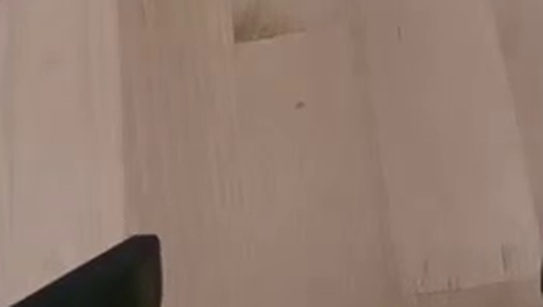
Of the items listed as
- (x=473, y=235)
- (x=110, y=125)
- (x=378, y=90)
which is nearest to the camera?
(x=473, y=235)

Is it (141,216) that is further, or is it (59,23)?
(59,23)

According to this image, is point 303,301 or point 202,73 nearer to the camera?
point 303,301

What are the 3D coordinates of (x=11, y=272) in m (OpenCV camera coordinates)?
(-0.096, 0.044, 0.254)

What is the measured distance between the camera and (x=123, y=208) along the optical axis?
0.250 metres

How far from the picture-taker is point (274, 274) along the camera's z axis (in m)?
0.230

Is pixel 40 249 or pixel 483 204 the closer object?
pixel 483 204

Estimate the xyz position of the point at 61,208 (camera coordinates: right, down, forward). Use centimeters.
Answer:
(-7.8, 2.1, 25.6)

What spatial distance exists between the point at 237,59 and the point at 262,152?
0.038 metres

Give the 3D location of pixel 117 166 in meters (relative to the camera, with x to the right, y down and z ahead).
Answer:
(-0.057, 0.005, 0.255)

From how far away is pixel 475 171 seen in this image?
223mm

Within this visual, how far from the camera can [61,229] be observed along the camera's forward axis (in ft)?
0.833

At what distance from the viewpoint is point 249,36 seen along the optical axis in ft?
0.839

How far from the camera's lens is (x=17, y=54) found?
0.279 metres

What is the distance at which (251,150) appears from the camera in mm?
244

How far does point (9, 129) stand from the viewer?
270mm

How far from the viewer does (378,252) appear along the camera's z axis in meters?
0.224

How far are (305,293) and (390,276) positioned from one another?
29 millimetres

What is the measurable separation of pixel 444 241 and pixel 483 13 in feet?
0.269

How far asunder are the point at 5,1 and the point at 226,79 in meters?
0.107

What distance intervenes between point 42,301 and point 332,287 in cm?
15.8

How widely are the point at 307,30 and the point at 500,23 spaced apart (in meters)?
0.069

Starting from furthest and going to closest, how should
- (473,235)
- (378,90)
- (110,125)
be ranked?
(110,125), (378,90), (473,235)
